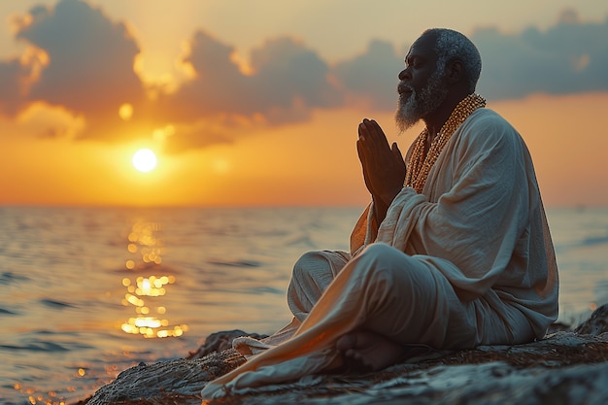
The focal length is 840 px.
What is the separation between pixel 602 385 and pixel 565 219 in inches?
3009

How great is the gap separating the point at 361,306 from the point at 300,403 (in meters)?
0.63

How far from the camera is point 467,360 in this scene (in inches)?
164

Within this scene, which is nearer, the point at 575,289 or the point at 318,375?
the point at 318,375

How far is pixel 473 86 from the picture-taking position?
16.8 ft

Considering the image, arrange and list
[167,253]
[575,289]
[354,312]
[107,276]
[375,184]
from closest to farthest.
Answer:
[354,312], [375,184], [575,289], [107,276], [167,253]

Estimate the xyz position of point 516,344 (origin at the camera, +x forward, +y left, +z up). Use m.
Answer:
(4.71, -1.19, -0.79)

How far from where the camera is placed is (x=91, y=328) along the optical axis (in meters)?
13.8

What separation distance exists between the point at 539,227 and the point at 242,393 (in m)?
2.09

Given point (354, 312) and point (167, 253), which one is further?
point (167, 253)

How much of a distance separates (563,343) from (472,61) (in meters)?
1.73

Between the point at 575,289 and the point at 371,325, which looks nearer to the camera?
the point at 371,325

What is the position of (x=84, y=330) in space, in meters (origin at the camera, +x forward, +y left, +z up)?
(13.56, 3.54, -2.07)

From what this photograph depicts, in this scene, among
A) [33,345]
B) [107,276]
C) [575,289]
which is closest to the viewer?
[33,345]

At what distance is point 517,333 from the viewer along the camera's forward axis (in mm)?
4668

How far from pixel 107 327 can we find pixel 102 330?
30cm

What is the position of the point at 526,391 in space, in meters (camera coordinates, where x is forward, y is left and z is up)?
(2.79, -0.74, -0.63)

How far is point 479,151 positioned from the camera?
4609mm

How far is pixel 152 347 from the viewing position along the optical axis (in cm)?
1209

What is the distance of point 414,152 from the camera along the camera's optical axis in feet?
17.5

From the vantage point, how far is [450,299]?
4133 mm

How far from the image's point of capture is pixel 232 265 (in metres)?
28.2

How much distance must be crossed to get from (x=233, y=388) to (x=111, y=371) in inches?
272
